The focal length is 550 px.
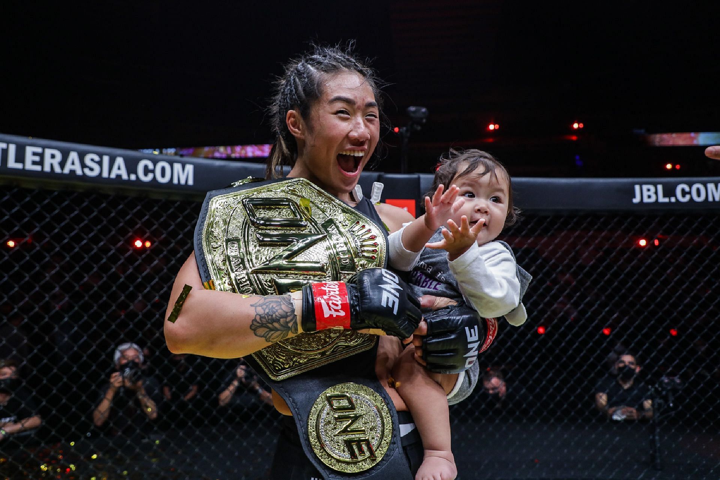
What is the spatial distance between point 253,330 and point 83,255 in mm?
3799

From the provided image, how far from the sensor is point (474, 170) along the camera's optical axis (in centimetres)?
114

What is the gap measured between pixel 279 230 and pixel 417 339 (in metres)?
0.33

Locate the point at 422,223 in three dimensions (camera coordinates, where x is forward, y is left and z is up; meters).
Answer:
(0.99, -0.11, 0.03)

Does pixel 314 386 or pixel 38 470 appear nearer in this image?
pixel 314 386

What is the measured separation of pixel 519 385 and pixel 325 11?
3.28 metres

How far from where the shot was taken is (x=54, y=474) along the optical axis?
2.72 metres

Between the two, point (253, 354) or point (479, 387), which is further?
point (479, 387)

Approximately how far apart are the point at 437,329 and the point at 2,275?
386 centimetres

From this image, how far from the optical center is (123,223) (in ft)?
7.27

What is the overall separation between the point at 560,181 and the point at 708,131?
14.7ft

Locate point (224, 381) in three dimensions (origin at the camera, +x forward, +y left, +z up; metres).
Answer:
(3.35, 0.83, -0.87)

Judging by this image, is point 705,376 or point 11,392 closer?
point 11,392

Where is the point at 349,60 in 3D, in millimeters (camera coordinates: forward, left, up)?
(1143, 22, 376)

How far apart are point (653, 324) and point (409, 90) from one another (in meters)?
2.98

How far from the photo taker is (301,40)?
15.0 feet

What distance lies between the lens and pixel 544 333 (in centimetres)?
392

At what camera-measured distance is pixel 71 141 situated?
17.0 feet

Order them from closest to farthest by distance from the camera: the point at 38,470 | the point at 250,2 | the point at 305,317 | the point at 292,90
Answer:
the point at 305,317 < the point at 292,90 < the point at 38,470 < the point at 250,2

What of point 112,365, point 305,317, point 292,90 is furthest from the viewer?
point 112,365

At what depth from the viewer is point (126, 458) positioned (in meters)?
3.02

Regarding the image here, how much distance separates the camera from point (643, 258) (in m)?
4.65

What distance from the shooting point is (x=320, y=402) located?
958 mm
